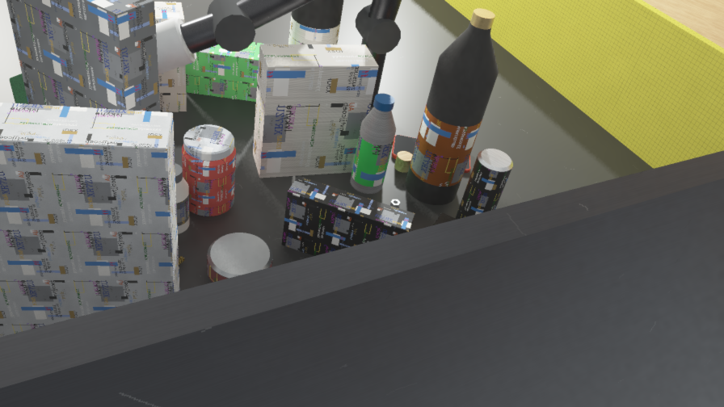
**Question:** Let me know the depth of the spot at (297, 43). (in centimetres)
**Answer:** about 110.8 centimeters

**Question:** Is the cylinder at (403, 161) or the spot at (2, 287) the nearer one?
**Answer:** the spot at (2, 287)

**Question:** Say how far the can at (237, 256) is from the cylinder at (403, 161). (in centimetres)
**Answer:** about 36.1 centimeters

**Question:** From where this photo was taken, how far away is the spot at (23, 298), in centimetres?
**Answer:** about 65.6 centimeters

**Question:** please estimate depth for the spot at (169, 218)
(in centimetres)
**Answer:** about 61.0 centimeters

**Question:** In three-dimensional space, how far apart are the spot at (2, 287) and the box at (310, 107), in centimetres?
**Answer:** about 47.3 centimeters

